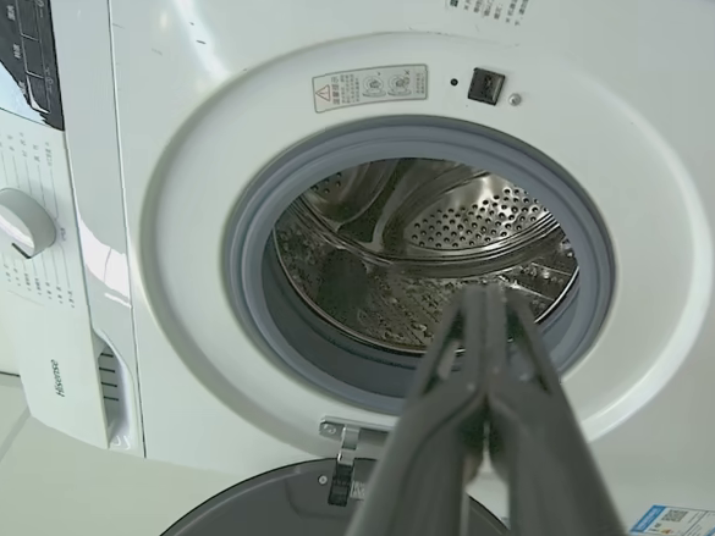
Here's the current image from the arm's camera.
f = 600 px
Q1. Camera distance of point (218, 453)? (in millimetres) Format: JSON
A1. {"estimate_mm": 697}

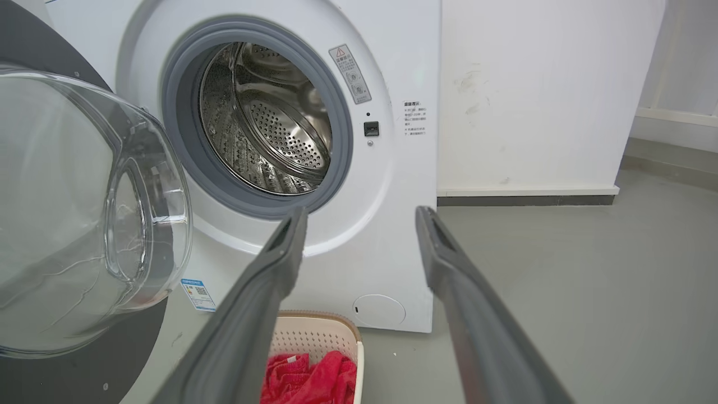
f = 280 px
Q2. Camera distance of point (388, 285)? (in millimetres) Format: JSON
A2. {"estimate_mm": 557}

